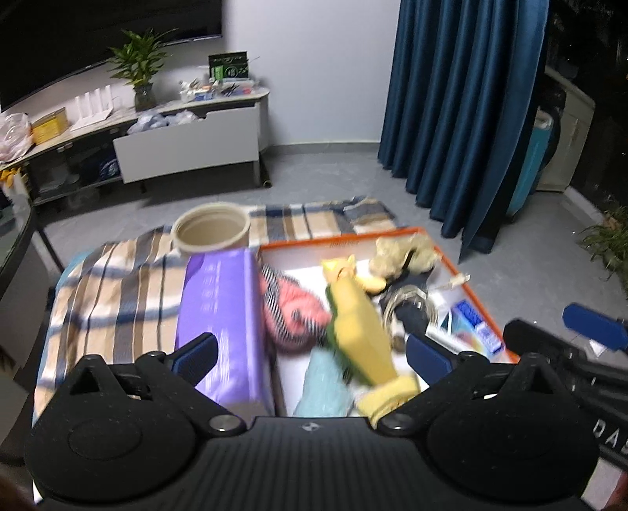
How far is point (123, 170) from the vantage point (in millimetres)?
1003

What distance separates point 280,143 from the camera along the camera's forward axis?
1.66 meters

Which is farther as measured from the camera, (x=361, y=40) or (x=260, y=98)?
(x=361, y=40)

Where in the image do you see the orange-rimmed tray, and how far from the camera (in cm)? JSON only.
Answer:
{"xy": [341, 243], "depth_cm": 39.4}

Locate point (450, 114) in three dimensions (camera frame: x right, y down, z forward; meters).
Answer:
(0.567, -0.635, 0.996)

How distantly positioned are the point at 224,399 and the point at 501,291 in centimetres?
110.4

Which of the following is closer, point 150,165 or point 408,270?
point 408,270

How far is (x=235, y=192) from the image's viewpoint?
1.37 metres

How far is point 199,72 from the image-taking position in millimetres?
1201

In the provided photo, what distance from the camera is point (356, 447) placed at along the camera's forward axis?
0.05 metres

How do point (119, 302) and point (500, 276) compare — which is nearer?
point (119, 302)

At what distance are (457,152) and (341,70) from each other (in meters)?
0.89

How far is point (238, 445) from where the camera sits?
5.1cm

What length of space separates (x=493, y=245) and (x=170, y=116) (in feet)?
5.02

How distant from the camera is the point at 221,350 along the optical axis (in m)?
0.19

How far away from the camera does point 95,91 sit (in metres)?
1.00

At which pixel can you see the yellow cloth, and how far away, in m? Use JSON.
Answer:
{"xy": [359, 334], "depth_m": 0.225}

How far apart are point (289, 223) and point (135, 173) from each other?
3.209 ft

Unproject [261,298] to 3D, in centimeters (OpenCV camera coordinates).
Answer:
(-4.7, 2.9, 26.1)
